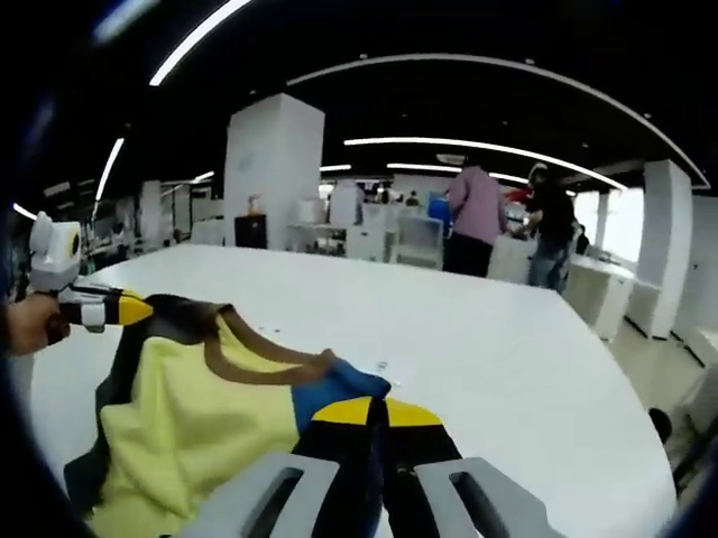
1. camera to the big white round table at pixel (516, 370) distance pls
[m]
Somewhere near 0.306 meters.
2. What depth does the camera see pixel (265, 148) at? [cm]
I'd estimate 233.7 centimeters.
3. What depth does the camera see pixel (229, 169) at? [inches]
Roughly 100.8 inches.
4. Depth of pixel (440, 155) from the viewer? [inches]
The depth is 211.1 inches.
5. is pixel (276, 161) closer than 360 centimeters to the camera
yes
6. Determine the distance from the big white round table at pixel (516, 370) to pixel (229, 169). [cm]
It's about 360.9 centimeters.
